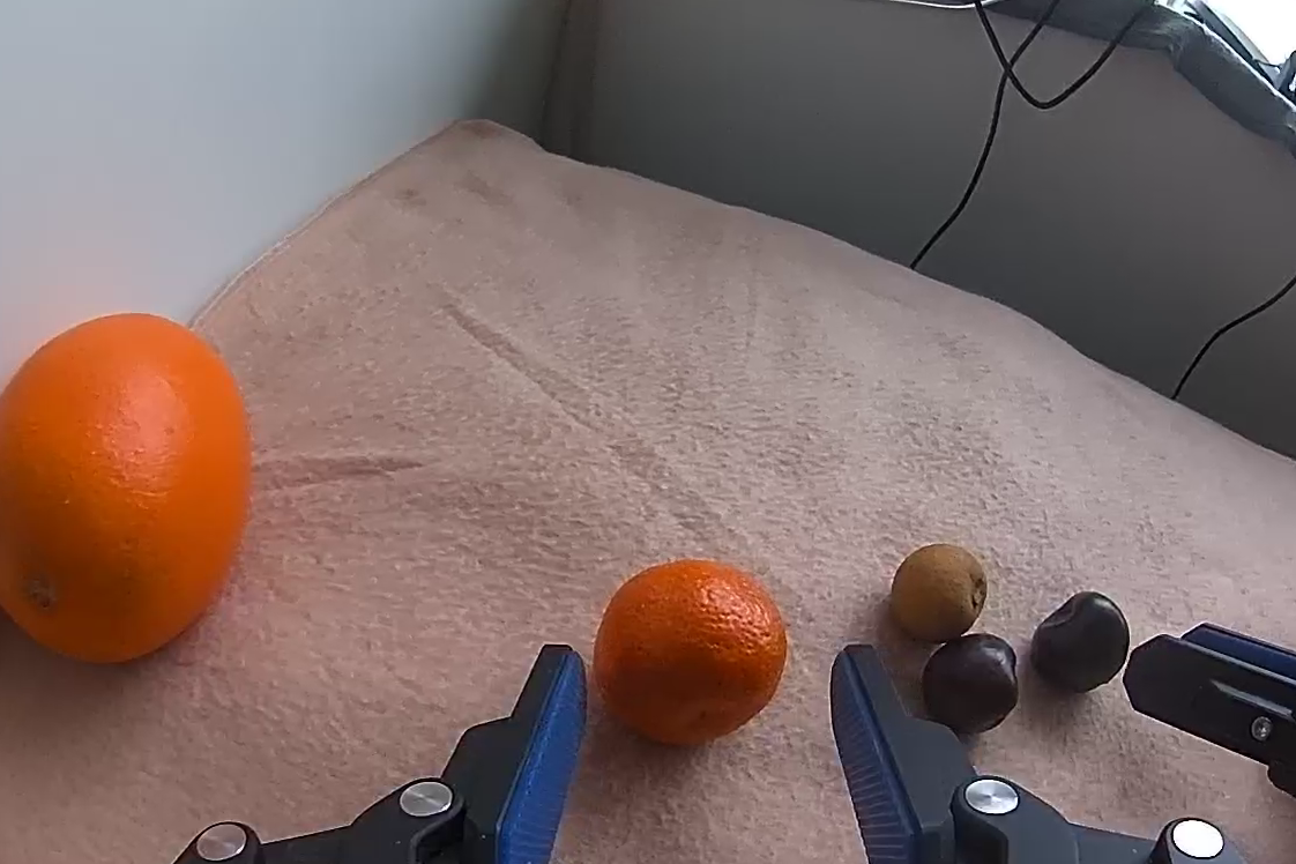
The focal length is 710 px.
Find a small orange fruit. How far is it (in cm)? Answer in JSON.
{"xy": [694, 638], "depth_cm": 12.2}
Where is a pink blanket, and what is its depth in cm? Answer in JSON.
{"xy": [527, 377], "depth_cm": 19.7}
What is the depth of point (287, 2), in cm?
14.2
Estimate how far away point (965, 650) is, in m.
0.16
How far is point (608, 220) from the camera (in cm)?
26.7
